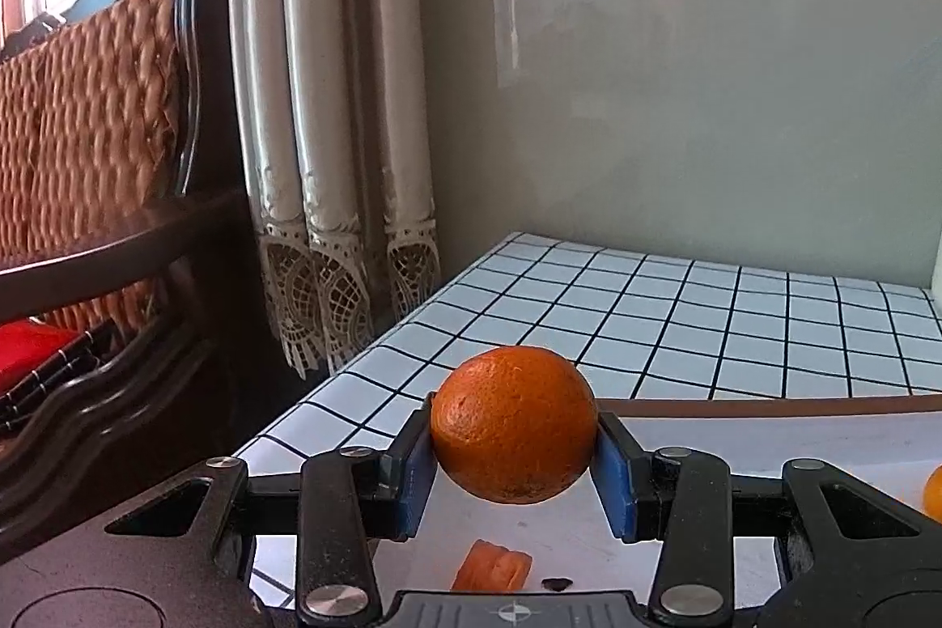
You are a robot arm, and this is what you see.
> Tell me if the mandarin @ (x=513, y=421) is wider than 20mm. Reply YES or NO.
YES.
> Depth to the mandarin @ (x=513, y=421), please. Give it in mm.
127
